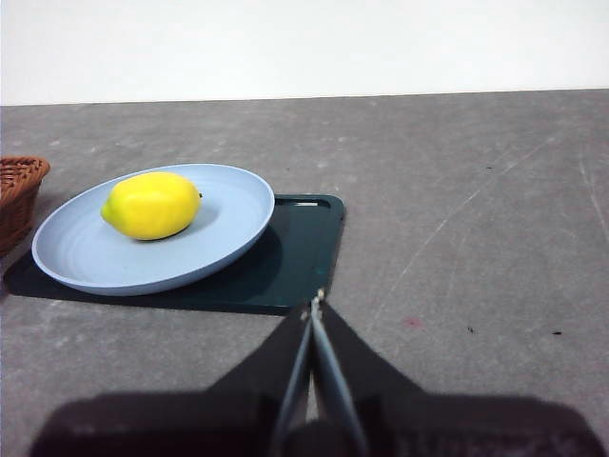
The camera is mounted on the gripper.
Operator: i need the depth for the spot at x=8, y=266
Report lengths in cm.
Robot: 37.5 centimetres.
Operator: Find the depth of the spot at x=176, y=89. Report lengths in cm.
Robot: 76.4 centimetres.
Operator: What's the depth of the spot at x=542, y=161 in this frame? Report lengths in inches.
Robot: 18.6 inches.
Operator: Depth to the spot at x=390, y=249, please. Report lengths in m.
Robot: 0.356 metres.
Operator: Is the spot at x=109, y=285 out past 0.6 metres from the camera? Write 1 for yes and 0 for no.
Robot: 0
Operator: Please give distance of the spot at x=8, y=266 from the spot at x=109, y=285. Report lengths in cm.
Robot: 15.3 centimetres.
